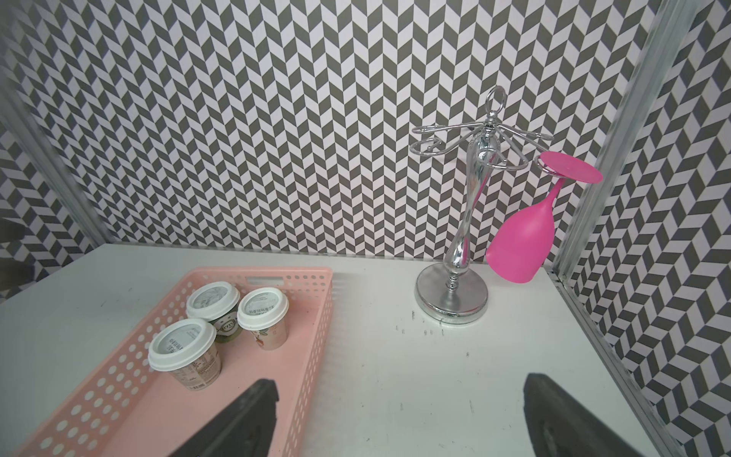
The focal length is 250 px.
The hand is nearer to either the salmon-pink basket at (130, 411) or the yogurt tub at (184, 353), and that one is the yogurt tub.
